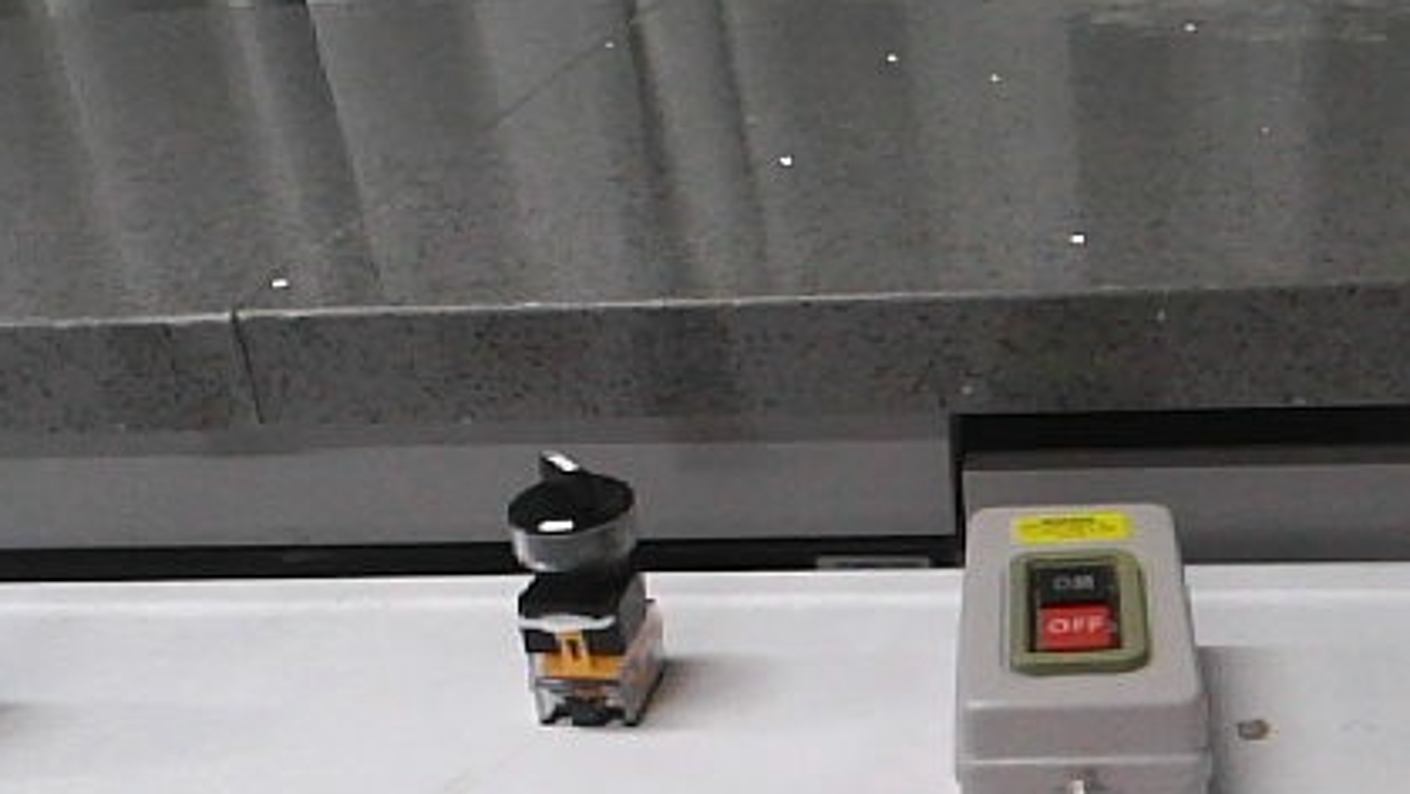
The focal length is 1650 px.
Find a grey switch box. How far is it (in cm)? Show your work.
Pixel: (1081, 684)
Edges: (957, 688), (1203, 688)
Apparent size = 1203 - 957 = 246 px
Actual size ≈ 5.6 cm
Distance = focal length * actual size / apparent size = 1650 * 5.6 / 246 = 37.6 cm
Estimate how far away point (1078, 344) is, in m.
0.49
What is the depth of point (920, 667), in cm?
48.4
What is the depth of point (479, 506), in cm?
55.5
